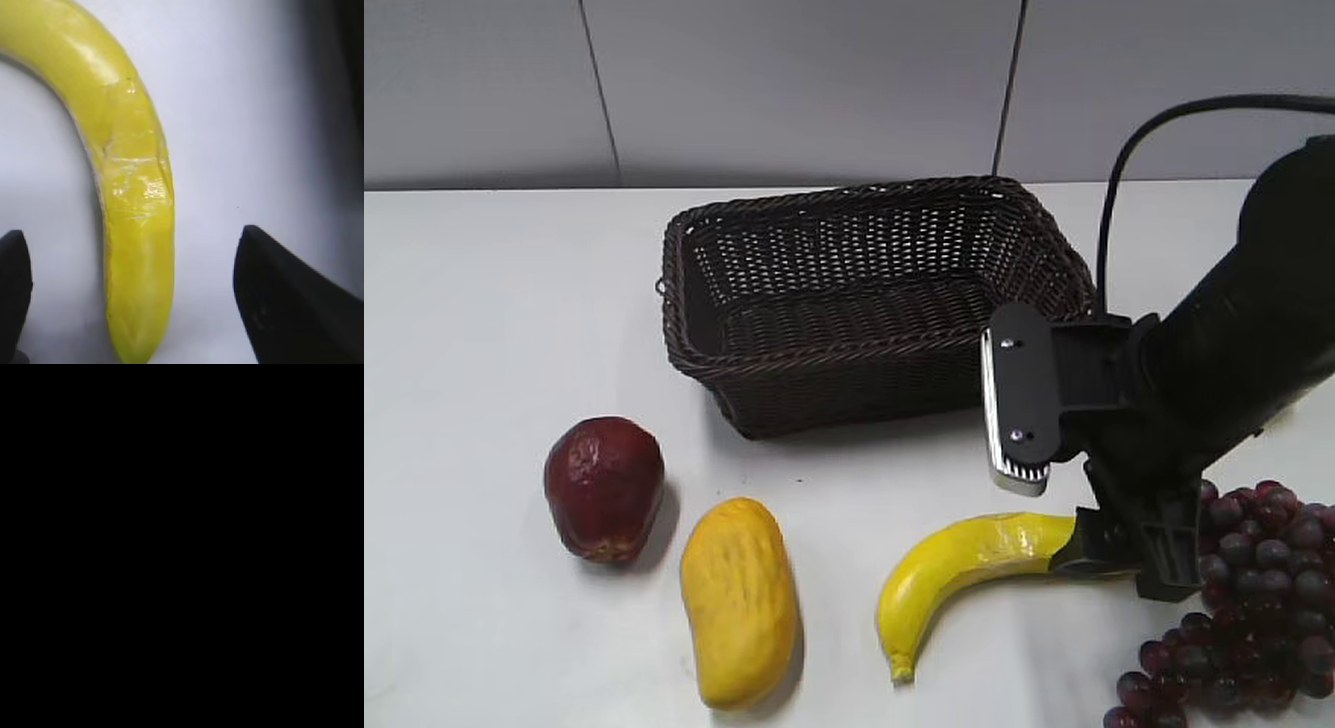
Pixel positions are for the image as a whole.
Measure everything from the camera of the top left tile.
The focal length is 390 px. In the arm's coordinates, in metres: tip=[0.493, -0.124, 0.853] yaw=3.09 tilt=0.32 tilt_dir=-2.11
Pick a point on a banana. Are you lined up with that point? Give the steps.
Banana: pixel (122, 169)
Spot straight below the gripper: (120, 231)
Offset right in the image ≈ 0.002 m
Offset up in the image ≈ 0.024 m
Image right, in the arm's axes = (cos(yaw), sin(yaw)) = (cos(3.09), sin(3.09)) = (-0.999, 0.052)
Image up, in the arm's axes = (-sin(yaw), cos(yaw)) = (-0.052, -0.999)
Move = offset right * image right + offset up * image up = 0.002 * (-0.999, 0.052) + 0.024 * (-0.052, -0.999) = (-0.003, -0.024) m
Target = tip + move = (0.493, -0.124) + (-0.003, -0.024) = (0.490, -0.148) m
Distance to move = sqrt((-0.003)^2 + (-0.024)^2) = 0.024 m
Lined up (within 0.02 m)? 0.024 >= 0.02, so no
